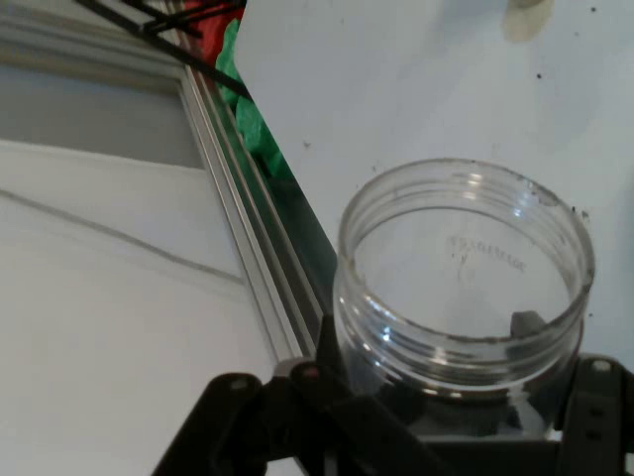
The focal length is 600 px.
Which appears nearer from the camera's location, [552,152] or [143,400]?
[552,152]

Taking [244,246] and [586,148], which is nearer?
[586,148]

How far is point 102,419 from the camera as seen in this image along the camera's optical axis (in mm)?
574

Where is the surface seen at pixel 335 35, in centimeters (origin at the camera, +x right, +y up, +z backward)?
(1.8, 20.0, -59.3)

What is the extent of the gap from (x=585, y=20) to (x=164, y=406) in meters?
0.501

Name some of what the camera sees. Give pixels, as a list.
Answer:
- clear plastic jar [463, 288]

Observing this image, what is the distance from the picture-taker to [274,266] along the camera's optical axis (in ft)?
2.341

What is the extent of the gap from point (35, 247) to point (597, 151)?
0.617 meters

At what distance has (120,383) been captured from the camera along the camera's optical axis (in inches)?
24.05

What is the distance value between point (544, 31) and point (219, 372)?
47.5cm

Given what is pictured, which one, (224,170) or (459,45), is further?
(224,170)

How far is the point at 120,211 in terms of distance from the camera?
817 mm

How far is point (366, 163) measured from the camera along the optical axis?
0.526m

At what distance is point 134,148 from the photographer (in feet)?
3.127

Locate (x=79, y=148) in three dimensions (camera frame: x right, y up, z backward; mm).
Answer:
(-351, 133, -892)

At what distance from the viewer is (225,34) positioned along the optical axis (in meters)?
1.035

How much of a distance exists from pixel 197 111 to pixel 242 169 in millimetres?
206

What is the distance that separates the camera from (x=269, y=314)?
678 millimetres
